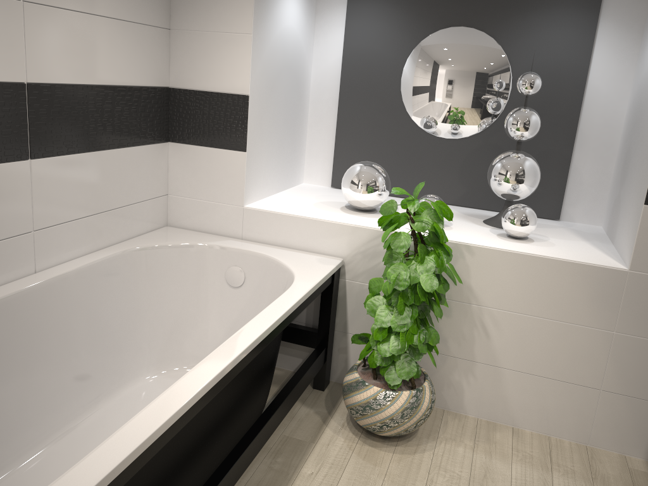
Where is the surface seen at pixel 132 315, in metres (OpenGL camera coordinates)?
(-0.90, -0.43, -2.64)

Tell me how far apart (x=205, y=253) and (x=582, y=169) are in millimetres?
2083

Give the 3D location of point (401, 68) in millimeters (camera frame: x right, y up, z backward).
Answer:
(451, 911, -3265)

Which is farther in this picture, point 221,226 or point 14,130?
point 221,226

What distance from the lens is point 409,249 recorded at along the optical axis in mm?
2625

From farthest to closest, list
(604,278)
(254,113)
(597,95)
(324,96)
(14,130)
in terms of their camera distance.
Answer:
(324,96) > (597,95) > (254,113) > (604,278) > (14,130)

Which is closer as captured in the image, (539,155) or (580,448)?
(580,448)

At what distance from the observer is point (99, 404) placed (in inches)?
96.4

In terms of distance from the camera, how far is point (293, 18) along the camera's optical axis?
3.08 metres

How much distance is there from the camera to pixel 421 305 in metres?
2.39

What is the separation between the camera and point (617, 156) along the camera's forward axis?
2985 millimetres

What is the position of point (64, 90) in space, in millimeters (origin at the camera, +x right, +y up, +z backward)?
(-1023, 529, -2208)

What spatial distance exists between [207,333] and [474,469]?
1.39 meters

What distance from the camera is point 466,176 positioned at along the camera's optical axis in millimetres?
3273

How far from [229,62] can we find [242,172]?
53 centimetres

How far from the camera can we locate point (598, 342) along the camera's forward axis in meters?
2.44

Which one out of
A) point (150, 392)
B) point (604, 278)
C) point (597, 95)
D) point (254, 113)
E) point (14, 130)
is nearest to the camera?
point (14, 130)

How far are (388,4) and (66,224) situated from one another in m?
2.11

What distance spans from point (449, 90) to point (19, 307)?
2374 mm

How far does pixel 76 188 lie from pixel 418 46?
1988 millimetres

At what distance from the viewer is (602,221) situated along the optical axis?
311cm

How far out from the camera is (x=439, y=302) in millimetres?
2394
